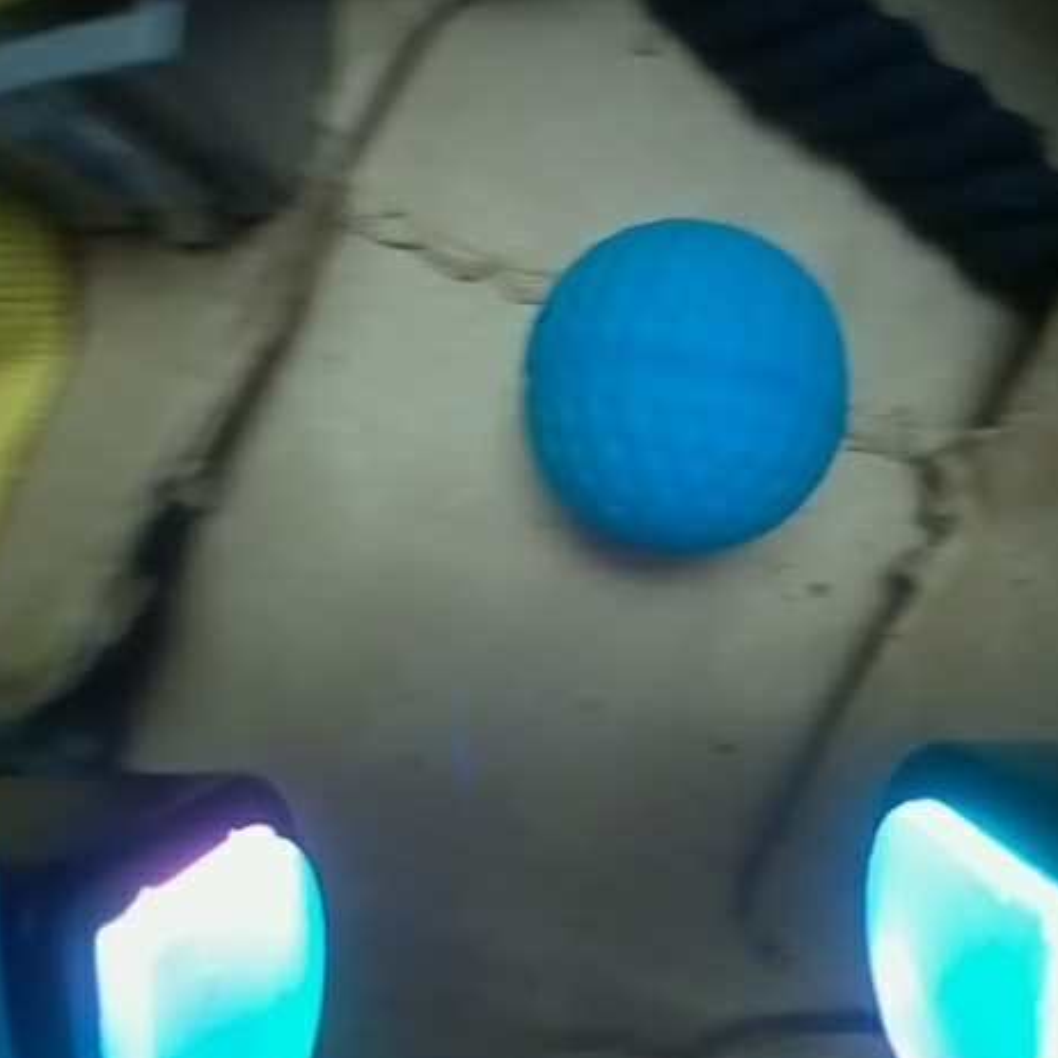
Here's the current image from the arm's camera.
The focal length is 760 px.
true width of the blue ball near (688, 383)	4.2cm
